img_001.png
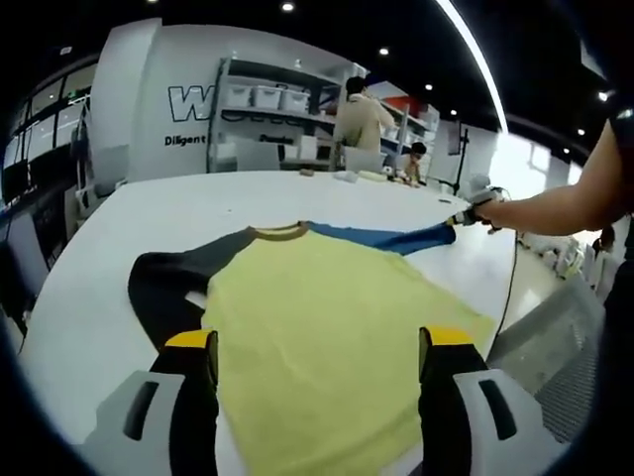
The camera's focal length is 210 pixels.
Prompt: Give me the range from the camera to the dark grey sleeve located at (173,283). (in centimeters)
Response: 22.8

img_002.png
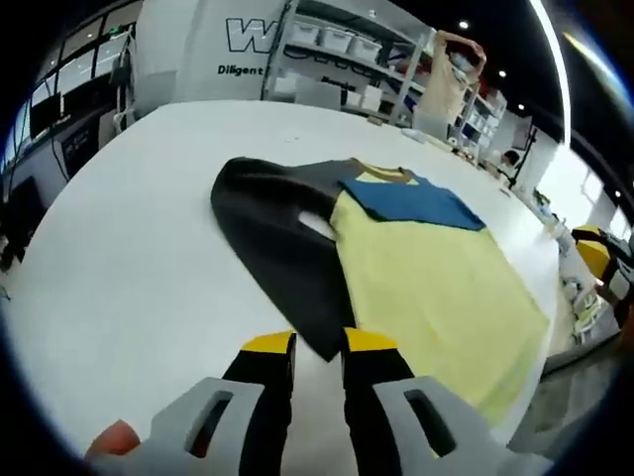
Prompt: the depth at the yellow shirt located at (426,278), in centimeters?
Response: 19.0

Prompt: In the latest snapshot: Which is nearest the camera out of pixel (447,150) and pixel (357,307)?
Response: pixel (357,307)

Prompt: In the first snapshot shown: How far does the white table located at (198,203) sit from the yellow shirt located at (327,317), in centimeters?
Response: 50.6

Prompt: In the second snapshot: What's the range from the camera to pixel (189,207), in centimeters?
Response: 18.5

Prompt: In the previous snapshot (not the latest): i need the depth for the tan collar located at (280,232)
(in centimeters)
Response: 41.6

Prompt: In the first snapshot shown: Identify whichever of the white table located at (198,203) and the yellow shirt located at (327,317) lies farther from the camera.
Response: white table

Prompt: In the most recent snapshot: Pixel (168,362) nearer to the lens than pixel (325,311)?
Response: Yes

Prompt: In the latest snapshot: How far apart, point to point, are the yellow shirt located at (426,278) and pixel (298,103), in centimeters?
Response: 182.0

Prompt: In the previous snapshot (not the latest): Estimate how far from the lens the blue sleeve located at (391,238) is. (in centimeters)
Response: 47.9

